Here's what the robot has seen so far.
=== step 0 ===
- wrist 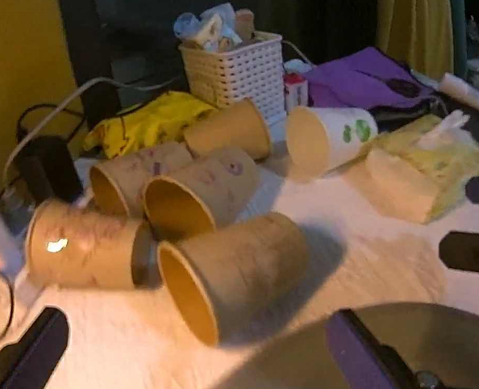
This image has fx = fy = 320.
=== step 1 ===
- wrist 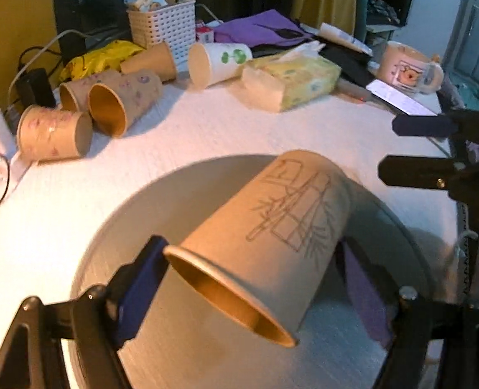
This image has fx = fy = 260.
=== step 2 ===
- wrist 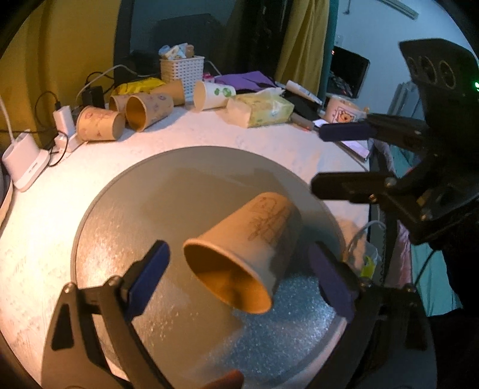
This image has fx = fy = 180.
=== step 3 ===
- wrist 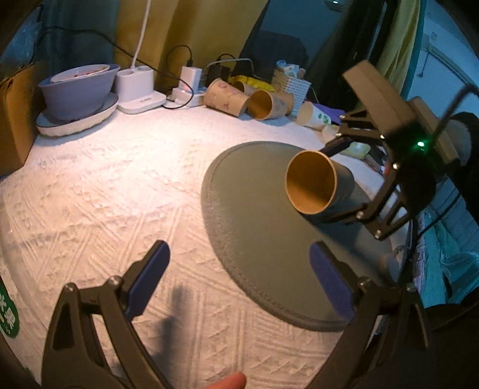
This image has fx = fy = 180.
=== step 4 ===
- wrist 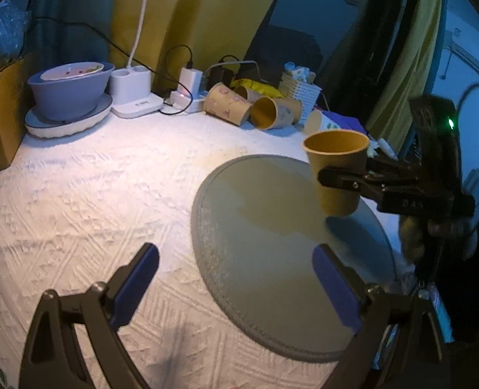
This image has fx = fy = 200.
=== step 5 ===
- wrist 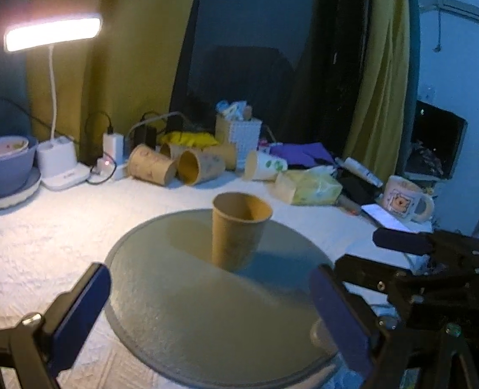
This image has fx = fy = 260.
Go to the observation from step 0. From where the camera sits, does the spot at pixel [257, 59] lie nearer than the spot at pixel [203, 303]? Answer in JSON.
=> {"result": false}
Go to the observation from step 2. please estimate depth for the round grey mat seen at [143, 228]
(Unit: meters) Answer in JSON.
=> {"result_m": 0.170}
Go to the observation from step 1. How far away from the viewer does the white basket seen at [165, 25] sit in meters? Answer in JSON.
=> {"result_m": 0.341}
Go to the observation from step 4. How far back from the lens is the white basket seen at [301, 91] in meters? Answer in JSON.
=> {"result_m": 0.492}
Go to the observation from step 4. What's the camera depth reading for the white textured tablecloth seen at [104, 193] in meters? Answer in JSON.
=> {"result_m": 0.177}
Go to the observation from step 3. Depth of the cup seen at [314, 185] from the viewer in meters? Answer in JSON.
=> {"result_m": 0.234}
